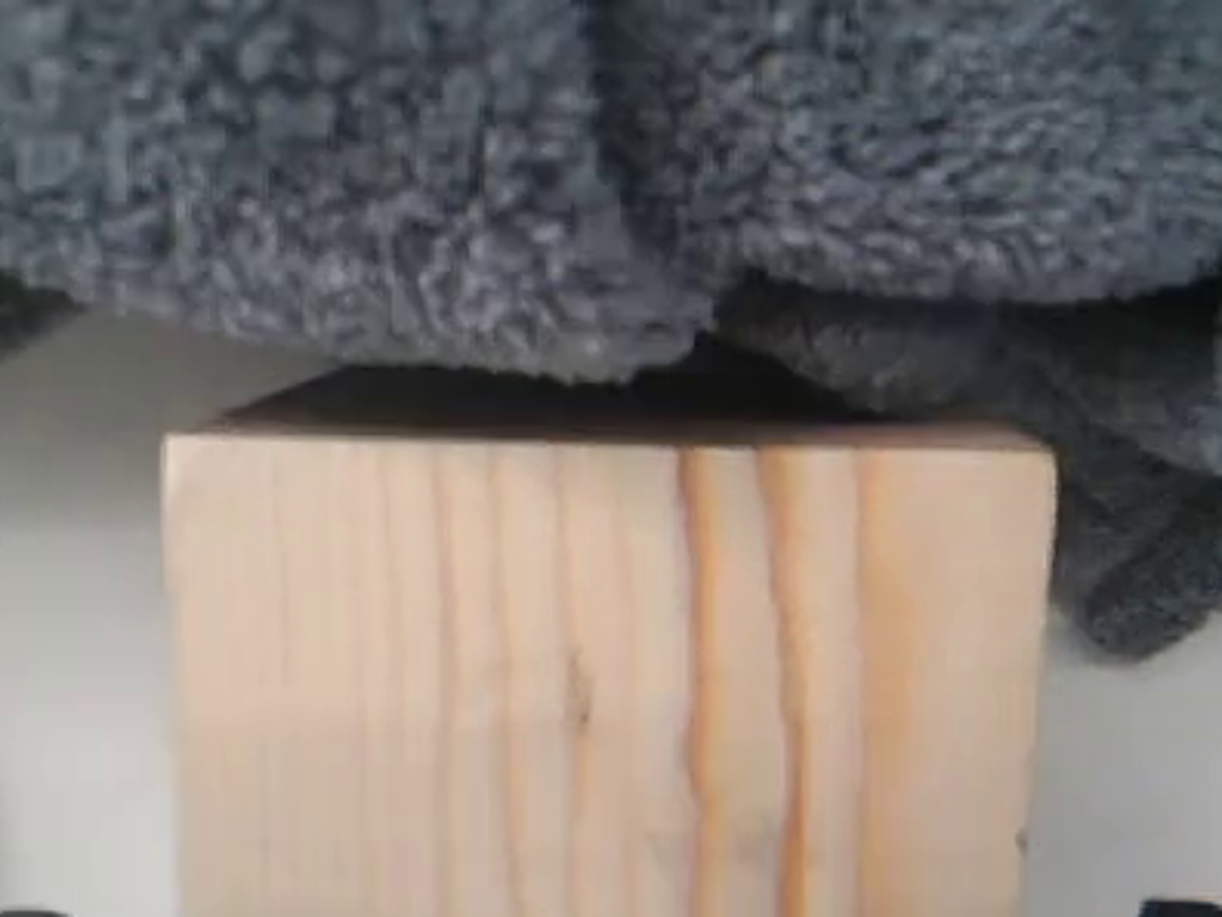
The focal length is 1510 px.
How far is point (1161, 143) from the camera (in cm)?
12.4
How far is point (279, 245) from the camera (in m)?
0.109
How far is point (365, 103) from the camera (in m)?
0.100
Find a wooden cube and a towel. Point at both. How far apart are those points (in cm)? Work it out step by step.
Wooden cube: at (612, 850), depth ≈ 13.9 cm
Towel: at (597, 186), depth ≈ 10.5 cm
Gap across the image ≈ 5.0 cm
Depth gap = 13.9 - 10.5 = 3.4 cm
Straight-line distance = √(gap across the image² + depth gap²) = √(5.0² + 3.4²) = 6.0 cm
